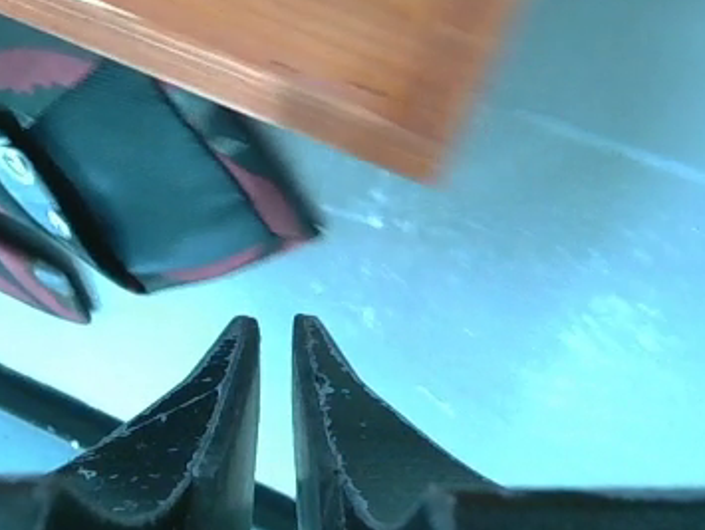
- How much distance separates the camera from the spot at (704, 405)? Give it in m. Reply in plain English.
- Somewhere near 0.164 m.
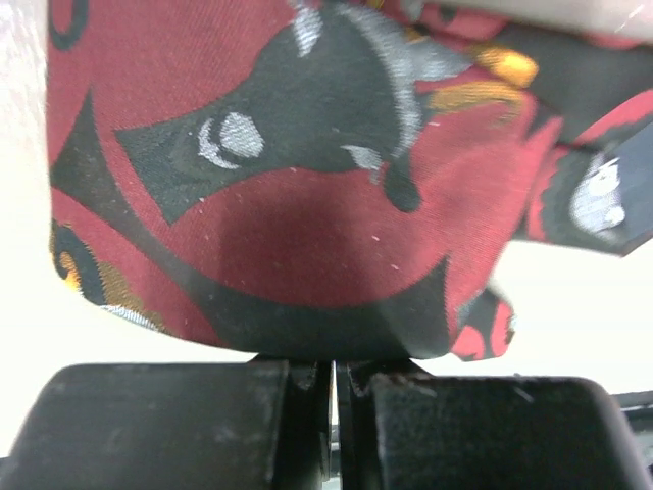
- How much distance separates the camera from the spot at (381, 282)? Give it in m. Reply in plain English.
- Somewhere near 0.071 m.
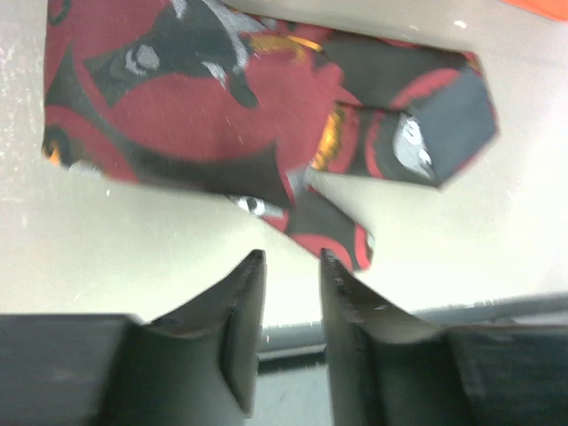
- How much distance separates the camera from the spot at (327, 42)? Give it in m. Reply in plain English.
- Somewhere near 0.170 m.
